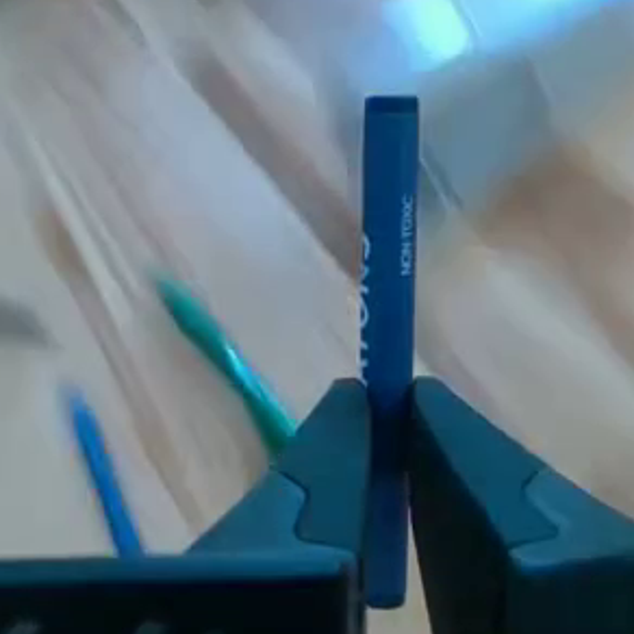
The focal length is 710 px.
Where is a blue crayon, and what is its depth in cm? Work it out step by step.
Position in the image: (391, 224)
Endpoints: (384, 606), (391, 96)
Size in the image = √((391 − 384)² + (606 − 96)²) = 510 px
Actual size ≈ 7.0 cm
Depth = focal length × actual size / size in the image = 710 × 7.0 / 510 = 9.7 cm
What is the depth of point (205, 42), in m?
0.357
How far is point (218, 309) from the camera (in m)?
0.277
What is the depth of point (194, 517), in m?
0.241
